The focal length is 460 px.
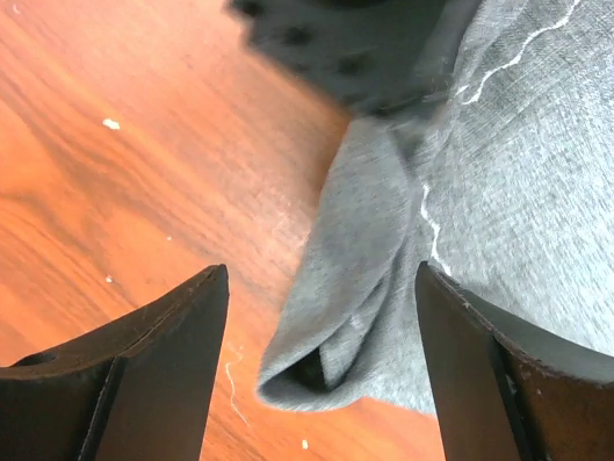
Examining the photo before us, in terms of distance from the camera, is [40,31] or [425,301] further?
[40,31]

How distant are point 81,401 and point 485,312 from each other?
0.080 m

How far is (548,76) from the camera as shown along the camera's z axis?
195mm

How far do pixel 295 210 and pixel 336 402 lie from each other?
9.5cm

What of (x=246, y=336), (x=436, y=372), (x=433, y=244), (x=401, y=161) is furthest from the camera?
(x=246, y=336)

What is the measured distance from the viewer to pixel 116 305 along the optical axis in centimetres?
27.0

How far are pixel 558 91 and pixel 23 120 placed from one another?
27.1 centimetres

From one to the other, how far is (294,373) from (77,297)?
0.476ft

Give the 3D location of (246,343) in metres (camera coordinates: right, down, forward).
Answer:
(-0.034, 0.064, 0.263)

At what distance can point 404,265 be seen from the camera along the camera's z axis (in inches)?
8.49

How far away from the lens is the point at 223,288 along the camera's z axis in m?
0.145

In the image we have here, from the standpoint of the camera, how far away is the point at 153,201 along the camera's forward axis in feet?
0.817

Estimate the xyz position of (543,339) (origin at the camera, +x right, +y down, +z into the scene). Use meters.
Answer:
(0.045, 0.021, 0.086)

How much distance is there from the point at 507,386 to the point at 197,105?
20.0 cm

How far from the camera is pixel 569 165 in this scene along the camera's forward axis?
0.211 metres

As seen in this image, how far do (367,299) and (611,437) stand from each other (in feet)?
0.494

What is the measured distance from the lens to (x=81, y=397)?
0.064 metres

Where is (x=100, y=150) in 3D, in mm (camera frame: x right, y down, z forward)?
(-110, -43, 246)

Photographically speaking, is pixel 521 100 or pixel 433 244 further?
pixel 433 244

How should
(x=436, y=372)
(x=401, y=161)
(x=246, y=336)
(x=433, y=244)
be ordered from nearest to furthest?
1. (x=436, y=372)
2. (x=401, y=161)
3. (x=433, y=244)
4. (x=246, y=336)

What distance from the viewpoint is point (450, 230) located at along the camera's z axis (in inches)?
8.98

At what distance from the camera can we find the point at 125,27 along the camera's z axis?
0.226m

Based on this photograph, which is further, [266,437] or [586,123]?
[266,437]
